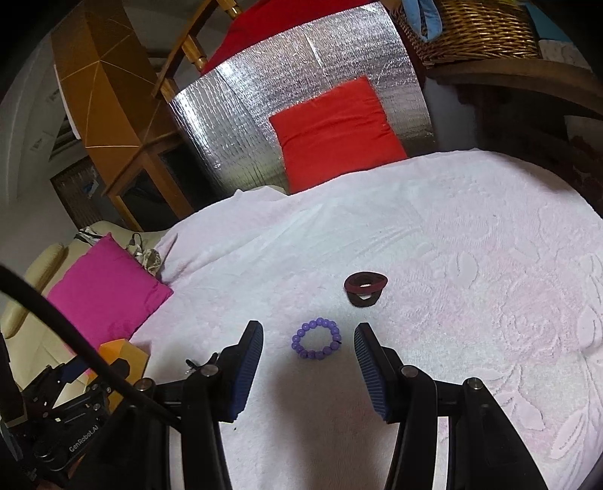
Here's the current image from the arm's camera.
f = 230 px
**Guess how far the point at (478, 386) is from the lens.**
60 millimeters

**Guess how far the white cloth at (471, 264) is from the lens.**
227 millimeters

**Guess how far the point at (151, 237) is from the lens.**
833 millimeters

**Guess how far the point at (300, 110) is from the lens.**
717 millimeters

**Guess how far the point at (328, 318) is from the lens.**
269 millimeters

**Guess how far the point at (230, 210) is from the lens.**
624 millimeters

